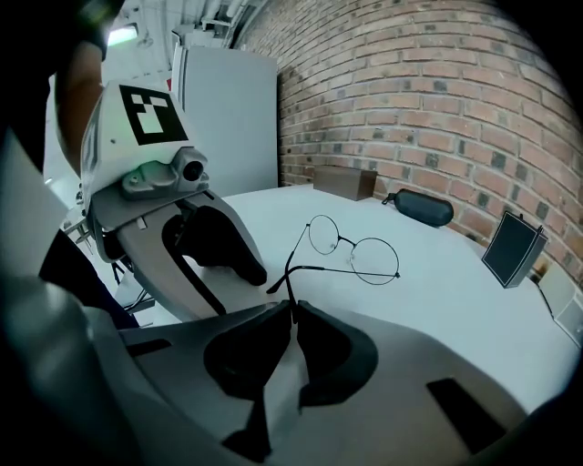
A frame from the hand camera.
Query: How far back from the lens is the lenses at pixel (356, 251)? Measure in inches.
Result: around 7.9 inches
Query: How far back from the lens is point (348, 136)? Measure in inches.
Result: around 17.9 inches
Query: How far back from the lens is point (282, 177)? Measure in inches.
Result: around 35.9 inches
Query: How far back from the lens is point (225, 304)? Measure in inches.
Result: around 5.1 inches
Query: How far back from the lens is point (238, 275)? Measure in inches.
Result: around 6.4 inches
